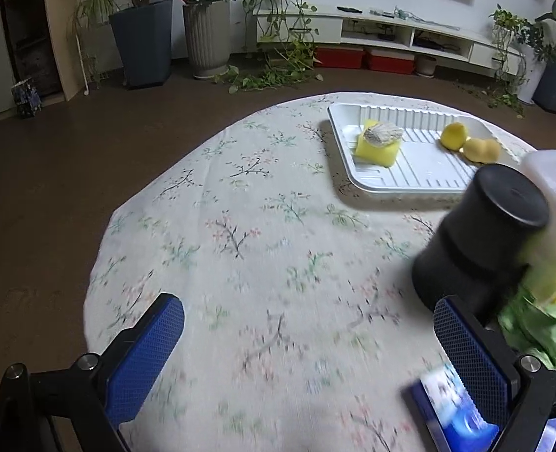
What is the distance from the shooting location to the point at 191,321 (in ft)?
0.740

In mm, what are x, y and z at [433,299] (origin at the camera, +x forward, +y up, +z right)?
(222, -63, 126)

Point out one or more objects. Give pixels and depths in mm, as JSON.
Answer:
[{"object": "green cloth", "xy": [541, 330], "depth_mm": 155}, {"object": "grey scrubber", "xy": [382, 134], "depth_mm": 323}, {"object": "white tray", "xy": [413, 177], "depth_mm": 345}, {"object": "round desk", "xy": [260, 241], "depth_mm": 280}, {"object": "blue packet", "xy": [448, 418], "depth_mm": 146}, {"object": "black cup", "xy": [481, 241], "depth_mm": 170}]

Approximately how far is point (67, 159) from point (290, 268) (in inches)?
57.61

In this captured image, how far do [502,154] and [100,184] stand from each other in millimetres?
1291

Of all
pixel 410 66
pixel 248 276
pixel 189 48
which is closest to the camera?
pixel 248 276

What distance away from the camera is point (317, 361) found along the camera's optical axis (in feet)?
0.673

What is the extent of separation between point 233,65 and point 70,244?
4.619ft

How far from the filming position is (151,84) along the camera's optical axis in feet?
5.542

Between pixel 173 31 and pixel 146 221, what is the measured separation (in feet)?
6.562

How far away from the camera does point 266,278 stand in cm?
25.4

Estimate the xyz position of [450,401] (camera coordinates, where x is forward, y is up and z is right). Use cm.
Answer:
(15.3, -11.9, 11.0)

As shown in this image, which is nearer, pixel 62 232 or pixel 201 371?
pixel 201 371

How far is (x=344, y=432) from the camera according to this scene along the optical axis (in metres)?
0.168

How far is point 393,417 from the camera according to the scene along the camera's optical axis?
172 millimetres

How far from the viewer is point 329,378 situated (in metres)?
0.196

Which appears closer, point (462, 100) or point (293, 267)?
point (293, 267)

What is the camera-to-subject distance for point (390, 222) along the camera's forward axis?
0.295 metres
